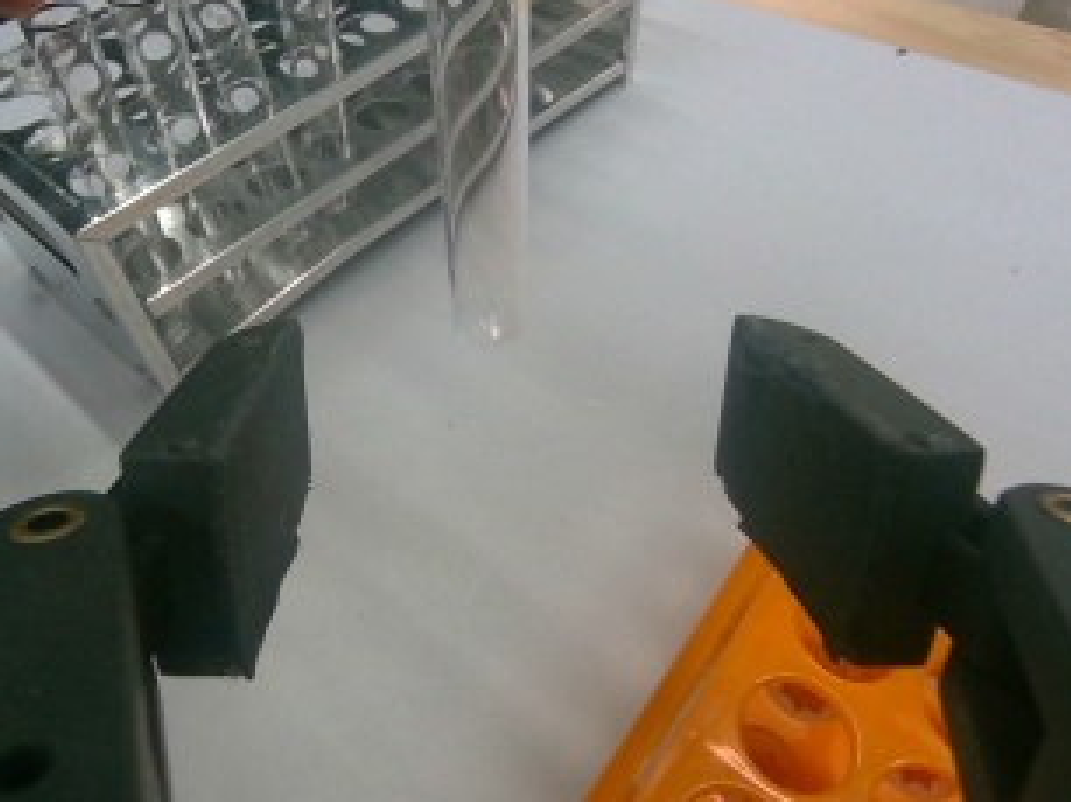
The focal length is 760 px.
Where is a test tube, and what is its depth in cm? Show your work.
Location: (57, 29)
Opposite edges: (56, 111), (112, 91)
Size in the image = √((112 − 56)² + (111 − 91)²) = 59 px
True size ≈ 1.4 cm
Distance from the camera = focal length × true size ÷ size in the image = 760 × 1.4 ÷ 59 = 18.0 cm
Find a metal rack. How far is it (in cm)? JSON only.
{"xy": [295, 215], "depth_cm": 23.5}
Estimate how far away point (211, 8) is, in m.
0.19
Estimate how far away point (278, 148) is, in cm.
22.5
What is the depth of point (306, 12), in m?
0.23
